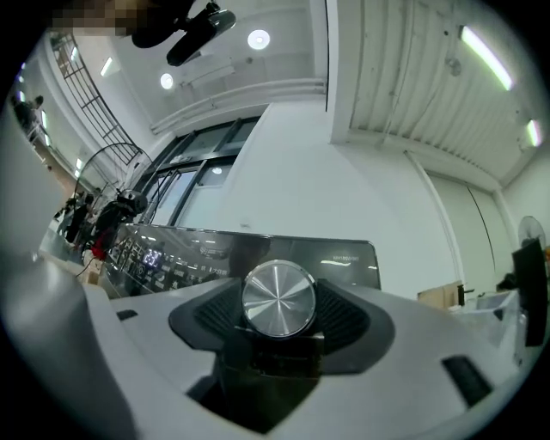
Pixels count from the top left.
the spot at x=164, y=158 depth value - 3.06 metres.
the spot at x=265, y=175 depth value - 1.30 metres.
the spot at x=290, y=150 depth value - 1.47 metres.
